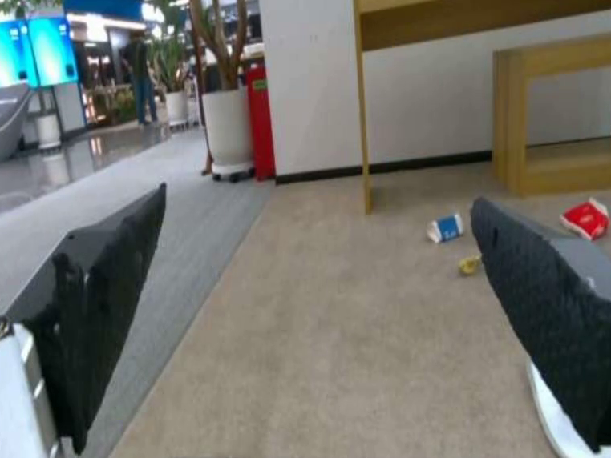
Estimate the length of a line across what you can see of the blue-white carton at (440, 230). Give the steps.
Physical size ~ 12.1 cm
Edge pixels: (426, 234), (462, 224)
Apparent size = sqrt((462 - 426)**2 + (234 - 224)**2) = 37 px
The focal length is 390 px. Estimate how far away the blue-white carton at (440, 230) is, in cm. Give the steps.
Depth = focal length * physical size / apparent size = 390 * 12.1 / 37 = 127.5 cm
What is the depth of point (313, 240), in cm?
147.6
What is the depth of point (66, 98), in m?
6.10
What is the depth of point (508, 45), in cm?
196.4
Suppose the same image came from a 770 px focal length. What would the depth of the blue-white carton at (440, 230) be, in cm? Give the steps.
Depth = focal length * physical size / apparent size = 770 * 12.1 / 37 = 251.8 cm
